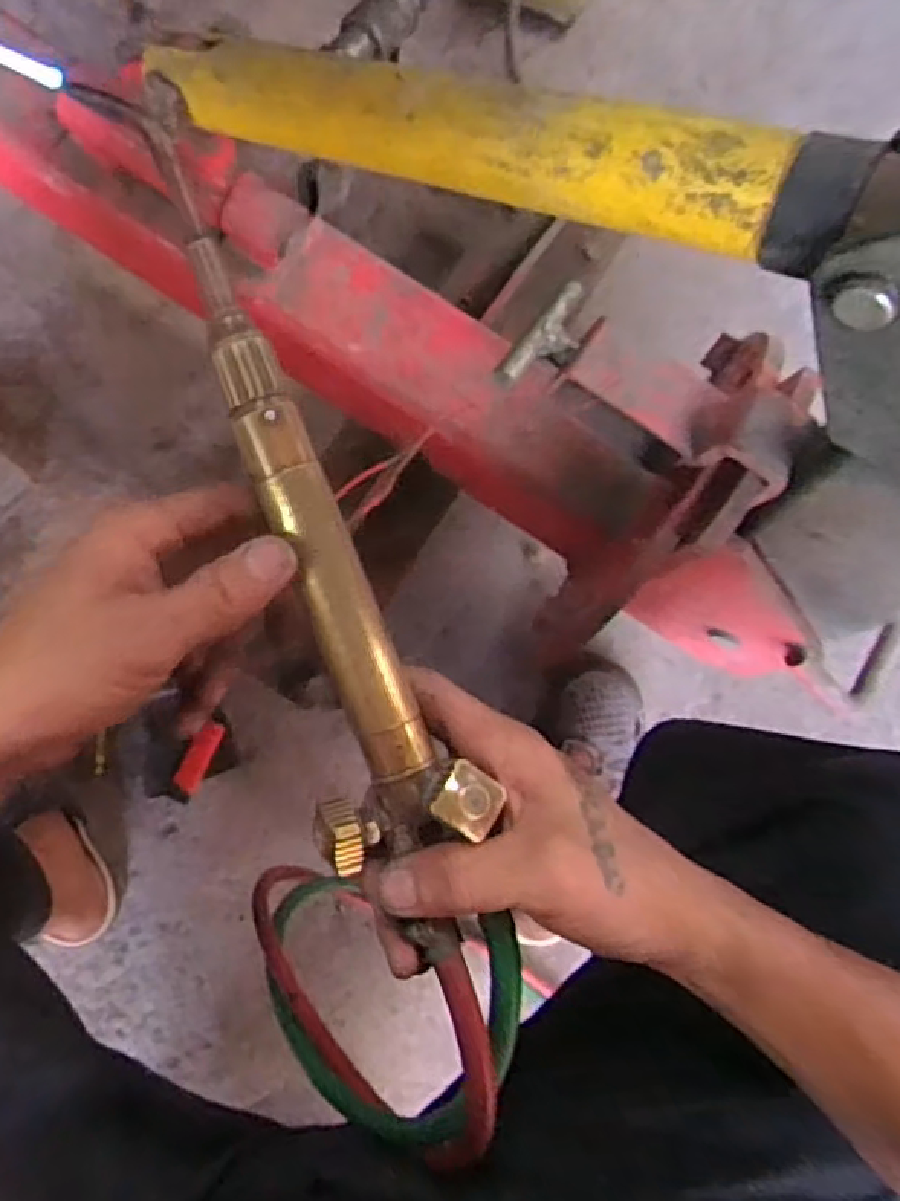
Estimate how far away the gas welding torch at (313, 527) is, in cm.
32.6
